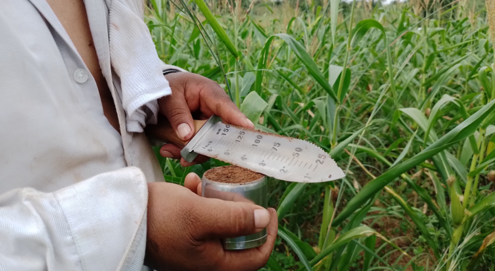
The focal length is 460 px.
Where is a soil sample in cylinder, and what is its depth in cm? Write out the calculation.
Position in the image: (237, 191)
Edge pixels: (226, 166), (255, 246)
Size in the image = √((255 - 226)² + (246 - 166)²) = 85 px
Real size ≈ 6.9 cm
Distance from the camera = focal length · real size / size in the image = 460 · 6.9 / 85 = 37.3 cm
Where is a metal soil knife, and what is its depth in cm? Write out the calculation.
Position in the image: (254, 151)
Edge pixels: (147, 127), (343, 173)
Size in the image = √((343 - 147)² + (173 - 127)²) = 201 px
Real size ≈ 17.2 cm
Distance from the camera = focal length · real size / size in the image = 460 · 17.2 / 201 = 39.4 cm
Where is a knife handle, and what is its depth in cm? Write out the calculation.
Position in the image: (168, 131)
Edge pixels: (144, 132), (199, 129)
Size in the image = √((199 - 144)² + (132 - 129)²) = 55 px
Real size ≈ 6.1 cm
Distance from the camera = focal length · real size / size in the image = 460 · 6.1 / 55 = 51.0 cm
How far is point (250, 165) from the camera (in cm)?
38.9
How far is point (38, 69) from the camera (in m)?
0.379
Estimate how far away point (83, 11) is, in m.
0.447
